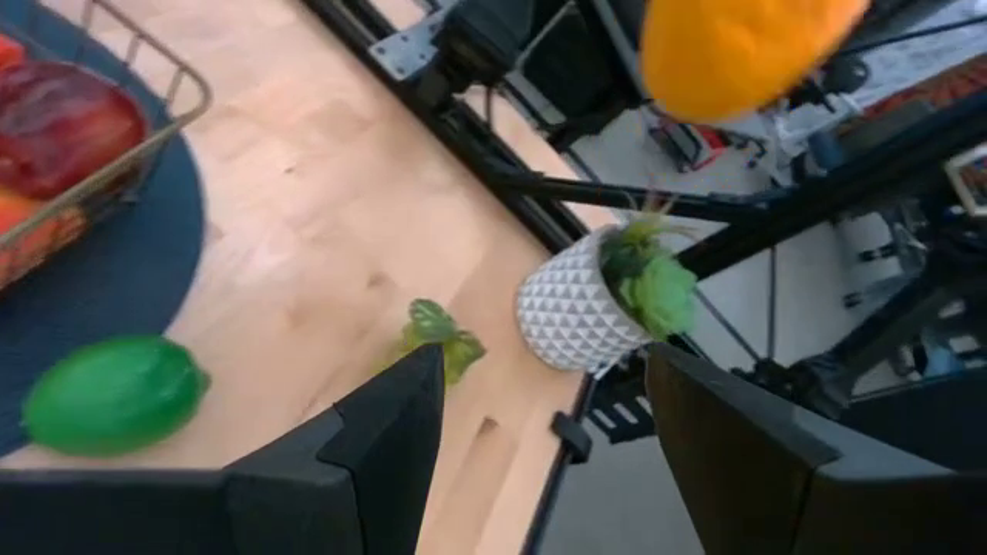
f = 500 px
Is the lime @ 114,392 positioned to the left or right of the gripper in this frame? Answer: Left for the lime @ 114,392.
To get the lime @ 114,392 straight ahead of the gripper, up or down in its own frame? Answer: It's down.
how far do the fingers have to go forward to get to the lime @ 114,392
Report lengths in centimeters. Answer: Still 13.6 cm.
